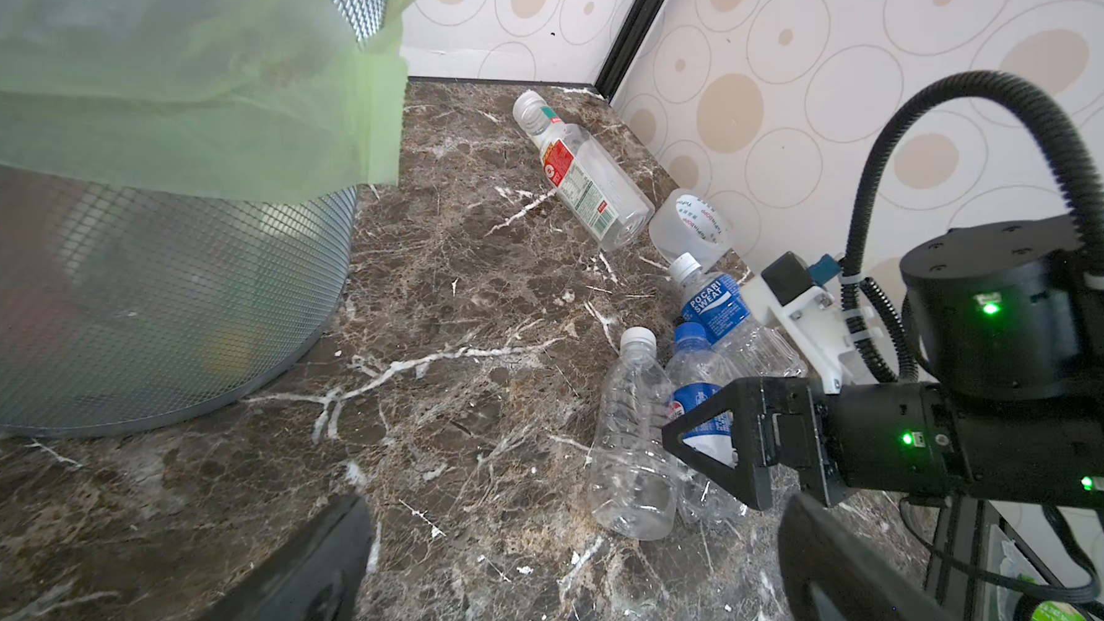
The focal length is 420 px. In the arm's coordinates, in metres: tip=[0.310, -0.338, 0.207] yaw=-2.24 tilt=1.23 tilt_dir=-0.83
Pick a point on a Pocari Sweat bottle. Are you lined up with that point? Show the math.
Pocari Sweat bottle: pixel (715, 305)
Going straight down, the gripper lands at: (418, 620)
Error right in the image ≈ 0.223 m
Error up in the image ≈ 0.235 m
Image right, in the arm's axes = (cos(yaw), sin(yaw)) = (cos(-2.24), sin(-2.24)) = (-0.620, -0.784)
Image up, in the arm's axes = (-sin(yaw), cos(yaw)) = (0.784, -0.620)
Move = error right × image right + error up × image up = 0.223 × (-0.620, -0.784) + 0.235 × (0.784, -0.620) = (0.046, -0.321) m
New position = tip + move = (0.310, -0.338) + (0.046, -0.321) = (0.356, -0.659) m
Length of the move = √(0.046² + (-0.321)²) = 0.324 m
Lined up (within 0.02 m)? 0.324 ≥ 0.02, so no
